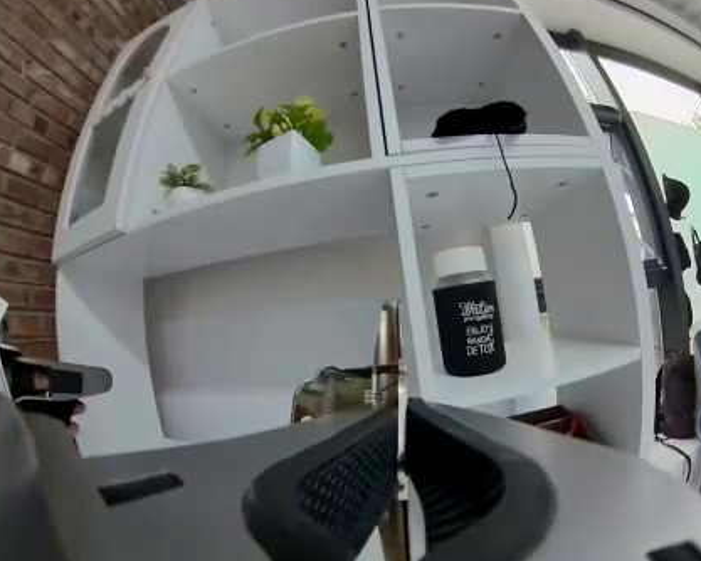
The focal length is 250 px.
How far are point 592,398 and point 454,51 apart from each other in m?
0.662

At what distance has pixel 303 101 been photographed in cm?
32.5

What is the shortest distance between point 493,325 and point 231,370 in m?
0.631

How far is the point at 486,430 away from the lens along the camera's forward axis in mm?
70

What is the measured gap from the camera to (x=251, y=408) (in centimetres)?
61.3

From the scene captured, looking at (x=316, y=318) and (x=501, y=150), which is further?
(x=316, y=318)

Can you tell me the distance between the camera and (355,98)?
0.495 meters

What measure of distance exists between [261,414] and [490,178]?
693 mm

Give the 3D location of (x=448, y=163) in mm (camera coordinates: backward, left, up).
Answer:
(-240, -99, 126)

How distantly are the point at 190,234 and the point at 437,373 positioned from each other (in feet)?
1.369

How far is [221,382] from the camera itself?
63.9cm

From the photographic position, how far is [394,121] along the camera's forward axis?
0.261 meters

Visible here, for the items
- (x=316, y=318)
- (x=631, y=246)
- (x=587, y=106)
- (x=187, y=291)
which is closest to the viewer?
(x=631, y=246)

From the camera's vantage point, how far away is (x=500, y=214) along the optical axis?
14.24 inches

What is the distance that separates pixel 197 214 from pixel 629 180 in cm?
163.5

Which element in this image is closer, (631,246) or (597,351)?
(631,246)

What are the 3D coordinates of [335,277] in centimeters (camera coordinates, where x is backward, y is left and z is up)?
(-60.0, 3.6, 0.6)

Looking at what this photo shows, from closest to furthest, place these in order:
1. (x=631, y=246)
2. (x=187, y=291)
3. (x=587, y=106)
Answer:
(x=631, y=246)
(x=587, y=106)
(x=187, y=291)

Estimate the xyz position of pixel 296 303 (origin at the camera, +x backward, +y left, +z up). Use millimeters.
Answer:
(-614, 128, -54)

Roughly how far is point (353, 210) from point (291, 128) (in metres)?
0.146

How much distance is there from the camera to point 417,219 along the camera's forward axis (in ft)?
1.220

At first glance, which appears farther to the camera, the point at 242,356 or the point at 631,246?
the point at 242,356

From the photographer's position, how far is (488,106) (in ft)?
0.727
